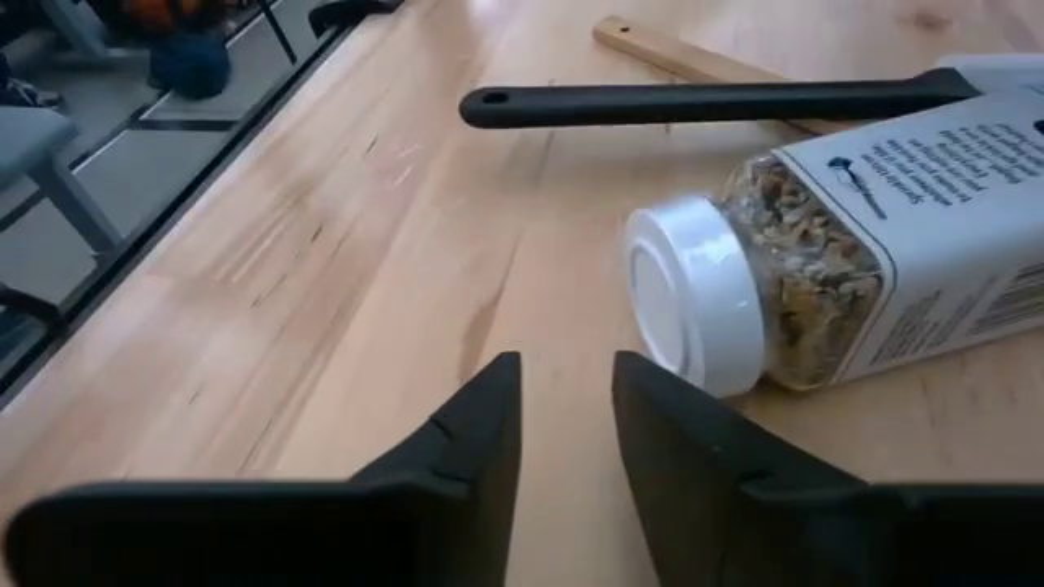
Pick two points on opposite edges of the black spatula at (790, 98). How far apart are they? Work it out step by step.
True span ~ 16.6 cm
Edge pixels: (459, 112), (982, 91)
Apparent span = sqrt((982 - 459)**2 + (112 - 91)**2) = 523 px
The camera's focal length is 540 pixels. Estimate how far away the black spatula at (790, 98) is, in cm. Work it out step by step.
Distance = focal length * true span / apparent span = 540 * 16.6 / 523 = 17.1 cm
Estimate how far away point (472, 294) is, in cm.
15.8
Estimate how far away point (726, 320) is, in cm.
10.7
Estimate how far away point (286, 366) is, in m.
0.151
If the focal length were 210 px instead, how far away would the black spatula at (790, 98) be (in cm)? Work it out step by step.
Distance = focal length * true span / apparent span = 210 * 16.6 / 523 = 6.7 cm
